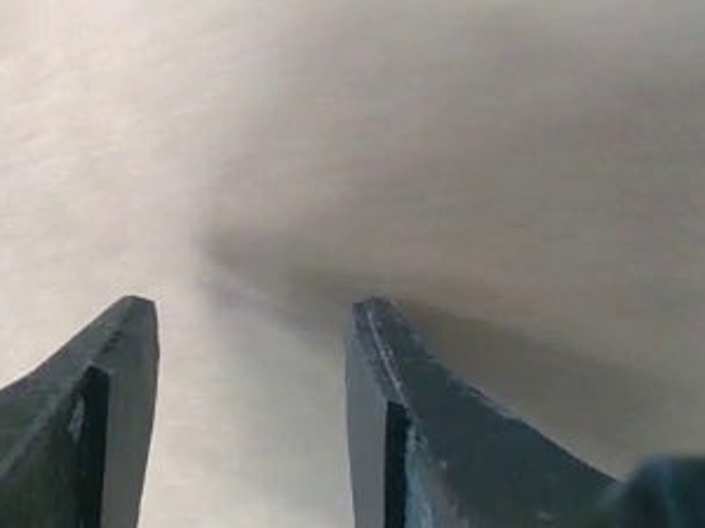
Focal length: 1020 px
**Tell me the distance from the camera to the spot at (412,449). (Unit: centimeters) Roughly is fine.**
9 cm.

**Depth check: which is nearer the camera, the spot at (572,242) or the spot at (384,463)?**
The spot at (384,463).

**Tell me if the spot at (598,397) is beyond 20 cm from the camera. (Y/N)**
N.

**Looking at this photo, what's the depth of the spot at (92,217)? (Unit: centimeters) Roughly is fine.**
18 cm.

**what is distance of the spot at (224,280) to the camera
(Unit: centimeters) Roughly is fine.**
17 cm.

